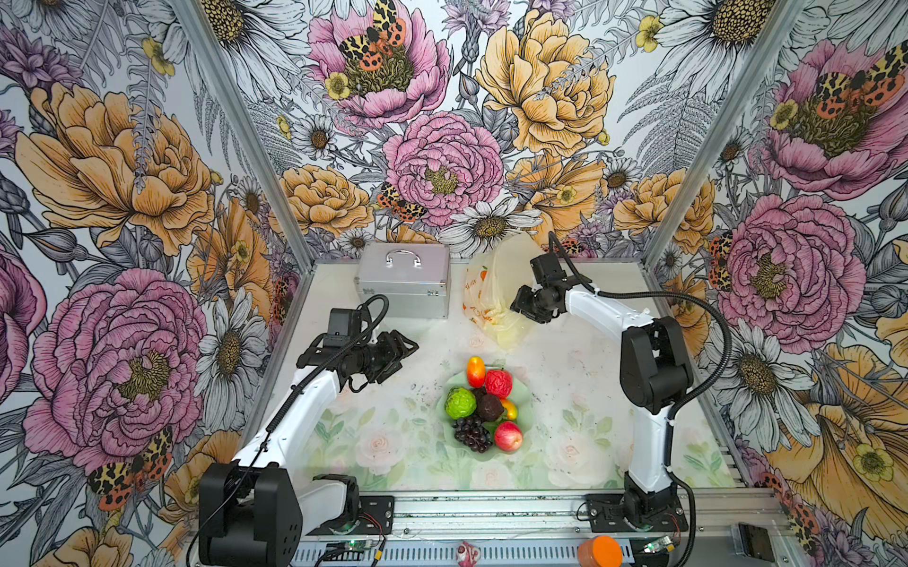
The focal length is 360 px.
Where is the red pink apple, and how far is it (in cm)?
(507, 433), 76.5 cm
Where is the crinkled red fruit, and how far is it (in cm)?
(498, 382), 85.1 cm
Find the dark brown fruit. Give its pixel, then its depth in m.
(490, 408), 0.804 m
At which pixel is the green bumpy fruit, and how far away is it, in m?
(459, 401), 0.807 m
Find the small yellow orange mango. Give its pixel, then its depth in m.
(511, 410), 0.844 m
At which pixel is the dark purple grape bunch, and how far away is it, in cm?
(470, 431), 79.8 cm
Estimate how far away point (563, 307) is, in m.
0.739
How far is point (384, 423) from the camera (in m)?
0.885
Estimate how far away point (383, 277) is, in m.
0.999
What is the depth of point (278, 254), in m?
1.108
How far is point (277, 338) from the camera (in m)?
1.095
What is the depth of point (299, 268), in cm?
124.8
